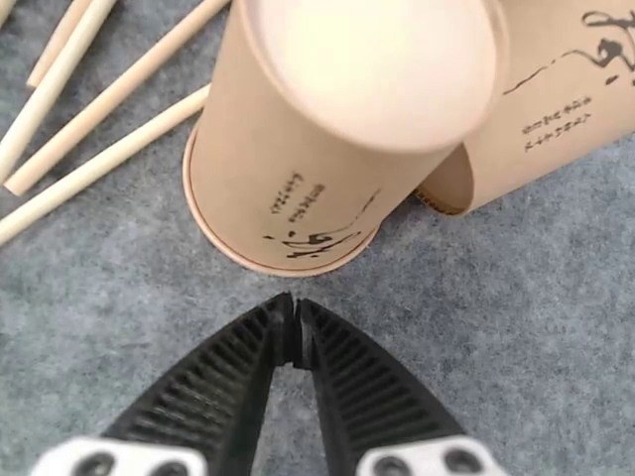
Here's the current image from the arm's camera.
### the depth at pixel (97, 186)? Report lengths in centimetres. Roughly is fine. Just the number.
14

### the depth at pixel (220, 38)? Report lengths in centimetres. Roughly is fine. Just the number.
17

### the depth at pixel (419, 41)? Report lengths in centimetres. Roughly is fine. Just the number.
8

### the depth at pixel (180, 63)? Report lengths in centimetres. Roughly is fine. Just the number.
16

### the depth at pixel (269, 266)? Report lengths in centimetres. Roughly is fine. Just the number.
15

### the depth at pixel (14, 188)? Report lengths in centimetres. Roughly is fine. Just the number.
14

